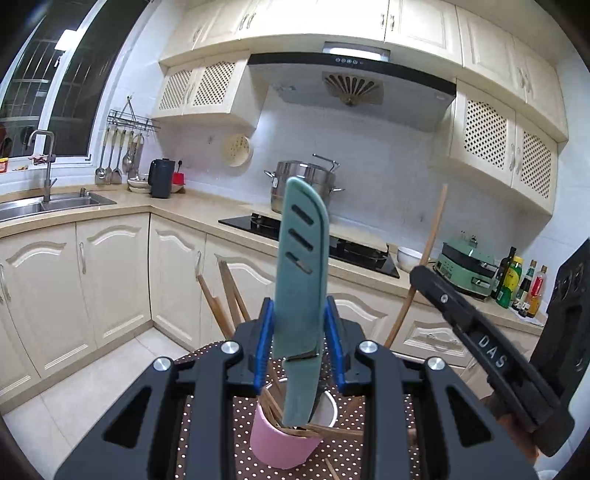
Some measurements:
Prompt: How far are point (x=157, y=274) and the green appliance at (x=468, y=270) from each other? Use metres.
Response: 1.466

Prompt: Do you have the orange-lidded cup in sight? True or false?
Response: False

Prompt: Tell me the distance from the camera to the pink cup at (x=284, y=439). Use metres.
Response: 0.153

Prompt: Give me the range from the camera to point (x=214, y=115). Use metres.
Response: 1.118

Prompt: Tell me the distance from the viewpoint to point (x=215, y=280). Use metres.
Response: 0.911

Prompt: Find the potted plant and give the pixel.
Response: Not found

